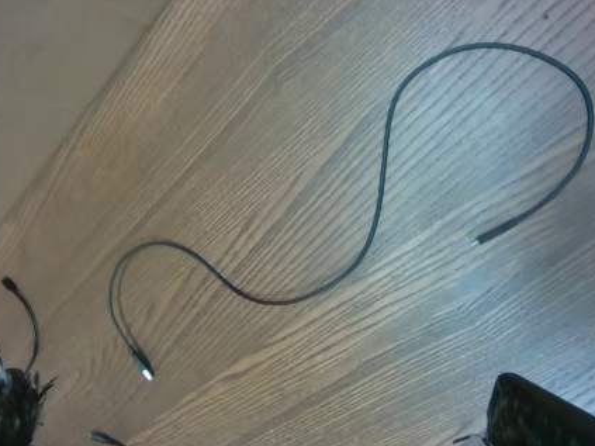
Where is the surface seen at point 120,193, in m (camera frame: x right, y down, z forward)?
(-0.227, -0.038, 0.570)

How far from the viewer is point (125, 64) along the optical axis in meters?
0.549

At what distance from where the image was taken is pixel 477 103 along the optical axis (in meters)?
0.402

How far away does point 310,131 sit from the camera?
1.521ft

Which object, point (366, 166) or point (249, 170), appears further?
point (249, 170)

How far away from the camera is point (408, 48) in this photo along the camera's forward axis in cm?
42.0

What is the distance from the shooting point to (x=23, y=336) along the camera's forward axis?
0.674 m

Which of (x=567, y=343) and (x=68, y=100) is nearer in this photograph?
(x=567, y=343)

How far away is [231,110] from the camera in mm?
496

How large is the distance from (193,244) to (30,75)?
25.9 cm

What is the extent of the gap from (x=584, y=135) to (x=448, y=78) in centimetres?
11.7

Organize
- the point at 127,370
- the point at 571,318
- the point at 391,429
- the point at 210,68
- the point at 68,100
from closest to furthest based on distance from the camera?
the point at 571,318 < the point at 391,429 < the point at 210,68 < the point at 68,100 < the point at 127,370

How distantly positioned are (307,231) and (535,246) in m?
0.206

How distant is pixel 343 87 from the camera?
446 millimetres

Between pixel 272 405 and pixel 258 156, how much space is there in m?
0.277

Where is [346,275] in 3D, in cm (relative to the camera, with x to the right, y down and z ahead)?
(4.9, 5.2, 46.2)

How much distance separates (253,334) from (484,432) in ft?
0.805

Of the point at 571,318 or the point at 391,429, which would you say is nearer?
the point at 571,318

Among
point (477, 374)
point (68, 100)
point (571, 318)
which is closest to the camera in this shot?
point (571, 318)

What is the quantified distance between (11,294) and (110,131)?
1.065ft

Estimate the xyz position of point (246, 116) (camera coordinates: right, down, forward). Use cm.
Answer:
(-5.5, -11.5, 49.0)

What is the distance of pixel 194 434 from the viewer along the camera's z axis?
0.556 meters

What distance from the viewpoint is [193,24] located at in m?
0.507
